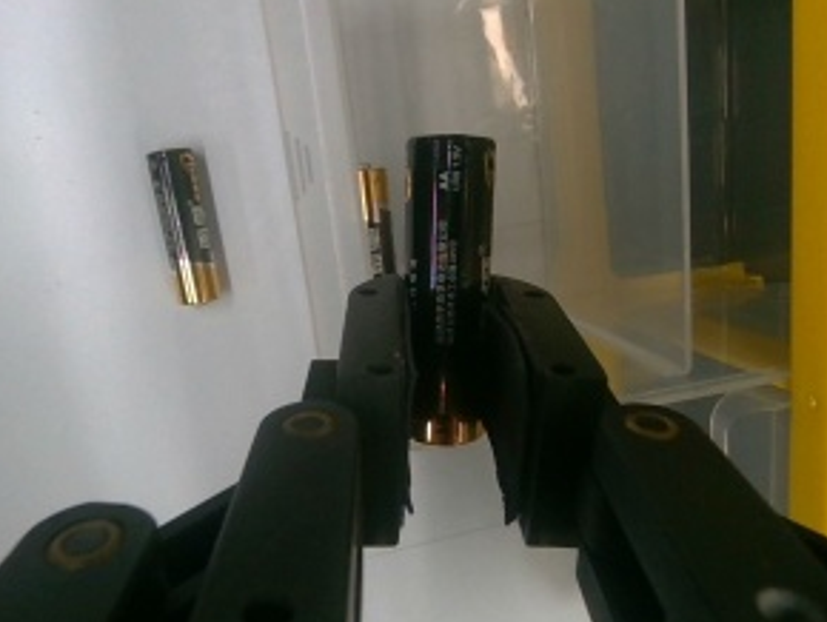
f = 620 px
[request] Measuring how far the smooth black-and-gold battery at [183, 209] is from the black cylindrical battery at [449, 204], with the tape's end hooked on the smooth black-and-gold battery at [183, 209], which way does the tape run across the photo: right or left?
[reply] right
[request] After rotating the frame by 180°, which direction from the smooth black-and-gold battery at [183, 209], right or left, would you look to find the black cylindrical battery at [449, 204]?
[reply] left
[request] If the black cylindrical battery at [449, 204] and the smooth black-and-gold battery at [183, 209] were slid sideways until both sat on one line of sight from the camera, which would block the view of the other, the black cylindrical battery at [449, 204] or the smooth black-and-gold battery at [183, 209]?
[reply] the black cylindrical battery
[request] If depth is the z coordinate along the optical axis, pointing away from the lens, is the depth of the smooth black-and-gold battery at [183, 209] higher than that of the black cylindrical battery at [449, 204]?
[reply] yes
